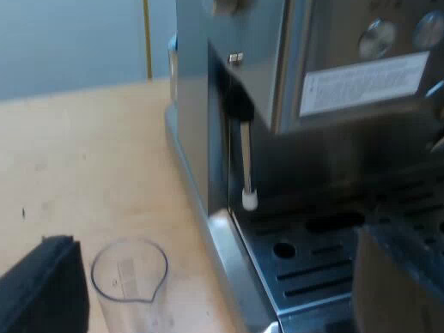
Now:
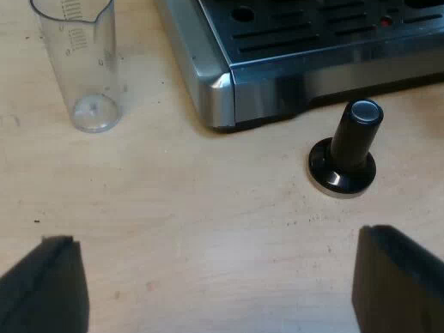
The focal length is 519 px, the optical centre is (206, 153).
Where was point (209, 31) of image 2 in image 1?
[253, 271]
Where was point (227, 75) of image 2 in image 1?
[275, 325]
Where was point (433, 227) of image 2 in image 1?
out of view
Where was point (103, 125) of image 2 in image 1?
out of view
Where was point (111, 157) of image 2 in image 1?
out of view
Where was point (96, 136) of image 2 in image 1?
out of view
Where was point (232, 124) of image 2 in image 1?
out of view
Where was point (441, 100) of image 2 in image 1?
out of view
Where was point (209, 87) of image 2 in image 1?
out of view
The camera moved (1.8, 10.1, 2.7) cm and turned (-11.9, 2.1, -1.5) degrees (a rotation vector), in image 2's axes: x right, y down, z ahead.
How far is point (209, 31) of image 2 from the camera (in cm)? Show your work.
Same point in image 1: (253, 271)
Lens distortion: small
With the camera's turn undone = (253, 271) rotated by (11.9, -2.1, 1.5) degrees = (231, 162)
Parallax in y = 162 − 31 = 131 px
Pixels from centre = 162 − 153 = 9 px
Depth = (focal length × move down − pixels from centre × move ahead) ÷ parallax = (519 × 10.1 − 9 × 2.7) ÷ 131 = (5241.9 − 24.3) ÷ 131 = 5217.6 ÷ 131 = 39.8 cm
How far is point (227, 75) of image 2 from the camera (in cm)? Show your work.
Same point in image 1: (275, 325)
Lens distortion: small
With the camera's turn undone = (275, 325) rotated by (11.9, -2.1, 1.5) degrees = (250, 212)
Parallax in y = 212 − 75 = 137 px
Pixels from centre = 212 − 153 = 59 px
Depth = (focal length × move down − pixels from centre × move ahead) ÷ parallax = (519 × 10.1 − 59 × 2.7) ÷ 137 = (5241.9 − 159.3) ÷ 137 = 5082.6 ÷ 137 = 37.1 cm
